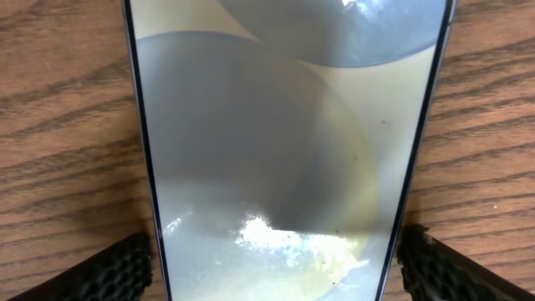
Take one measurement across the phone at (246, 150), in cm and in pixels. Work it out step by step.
Physical size ~ 7.5 cm
Opposite edges: (145, 150), (417, 150)
Apparent size = 417 - 145 = 272 px
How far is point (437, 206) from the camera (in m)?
0.09
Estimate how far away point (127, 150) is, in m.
0.08
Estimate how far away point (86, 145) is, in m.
0.08
